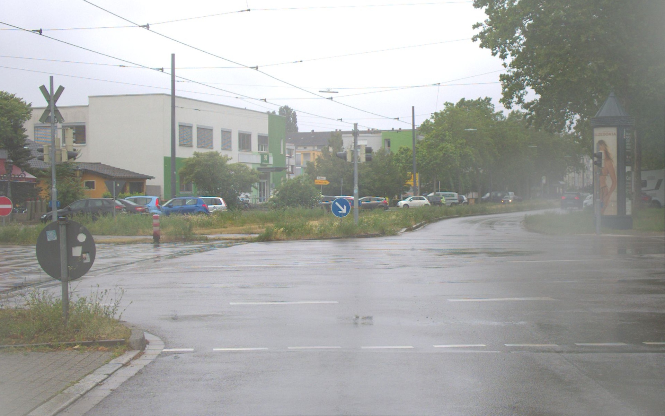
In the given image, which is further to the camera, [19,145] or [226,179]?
[226,179]

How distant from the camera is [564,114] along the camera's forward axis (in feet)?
199

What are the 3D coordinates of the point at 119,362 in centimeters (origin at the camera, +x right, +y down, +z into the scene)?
(-181, 134, 1017)

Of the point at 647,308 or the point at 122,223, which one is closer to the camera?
the point at 647,308

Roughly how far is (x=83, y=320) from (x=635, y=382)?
17.2 feet

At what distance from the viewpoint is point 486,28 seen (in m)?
54.9

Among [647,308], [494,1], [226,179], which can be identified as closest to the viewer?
[647,308]

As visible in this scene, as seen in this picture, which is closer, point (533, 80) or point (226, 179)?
point (533, 80)

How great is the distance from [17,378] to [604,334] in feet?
20.4

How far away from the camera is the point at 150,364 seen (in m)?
10.3

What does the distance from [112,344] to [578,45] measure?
40.9 m

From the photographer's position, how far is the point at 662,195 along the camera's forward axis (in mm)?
78681

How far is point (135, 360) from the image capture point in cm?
1058

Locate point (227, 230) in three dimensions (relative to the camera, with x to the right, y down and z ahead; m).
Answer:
(-3.74, 0.95, 43.35)

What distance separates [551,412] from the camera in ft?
26.5

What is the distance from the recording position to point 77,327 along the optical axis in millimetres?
11120

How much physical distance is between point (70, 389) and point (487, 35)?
47.7 meters

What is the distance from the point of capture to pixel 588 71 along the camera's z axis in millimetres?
48986

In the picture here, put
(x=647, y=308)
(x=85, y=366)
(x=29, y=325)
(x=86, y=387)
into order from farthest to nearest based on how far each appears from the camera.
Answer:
1. (x=647, y=308)
2. (x=29, y=325)
3. (x=85, y=366)
4. (x=86, y=387)

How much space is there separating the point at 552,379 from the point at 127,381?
11.2 feet

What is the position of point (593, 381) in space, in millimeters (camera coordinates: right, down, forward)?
(2085, 1398, 9408)

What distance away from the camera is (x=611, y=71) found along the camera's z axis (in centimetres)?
5004

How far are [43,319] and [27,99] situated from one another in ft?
199
